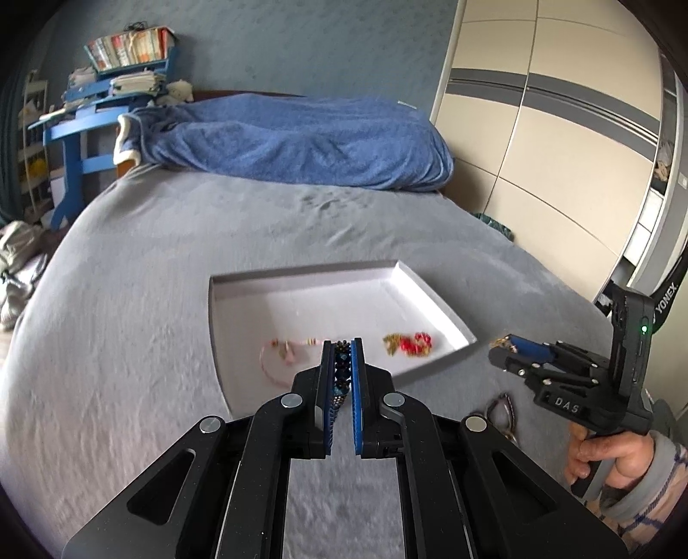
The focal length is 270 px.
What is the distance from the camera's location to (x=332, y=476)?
179 millimetres

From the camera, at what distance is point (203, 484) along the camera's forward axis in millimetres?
40

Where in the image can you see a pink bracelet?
[283,352]

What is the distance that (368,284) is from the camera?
41.6cm

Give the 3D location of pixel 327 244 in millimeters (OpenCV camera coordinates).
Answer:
(-33, -78, 518)

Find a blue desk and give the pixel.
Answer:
(77, 129)

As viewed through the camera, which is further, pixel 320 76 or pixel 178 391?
pixel 320 76

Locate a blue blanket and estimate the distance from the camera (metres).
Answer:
(292,138), 0.874 metres

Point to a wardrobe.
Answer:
(559, 129)

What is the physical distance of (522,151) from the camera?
1.142m

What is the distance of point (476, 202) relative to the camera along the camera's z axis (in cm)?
154.9

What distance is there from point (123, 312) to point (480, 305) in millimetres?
572

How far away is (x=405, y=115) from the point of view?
41.47 inches

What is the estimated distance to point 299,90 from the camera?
137.5cm

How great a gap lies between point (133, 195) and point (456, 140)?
77.54 inches

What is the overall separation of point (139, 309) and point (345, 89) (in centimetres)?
183.3

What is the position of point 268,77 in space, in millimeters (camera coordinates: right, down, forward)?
(-477, -1305, 1243)

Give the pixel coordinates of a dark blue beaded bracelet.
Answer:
(342, 366)

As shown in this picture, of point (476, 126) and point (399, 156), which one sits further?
point (476, 126)

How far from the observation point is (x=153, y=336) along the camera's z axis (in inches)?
9.66

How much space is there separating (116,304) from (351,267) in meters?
0.350

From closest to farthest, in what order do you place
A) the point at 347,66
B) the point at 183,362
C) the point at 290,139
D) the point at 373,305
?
the point at 183,362 < the point at 373,305 < the point at 290,139 < the point at 347,66

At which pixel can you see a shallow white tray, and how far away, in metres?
(447,316), 0.351 metres
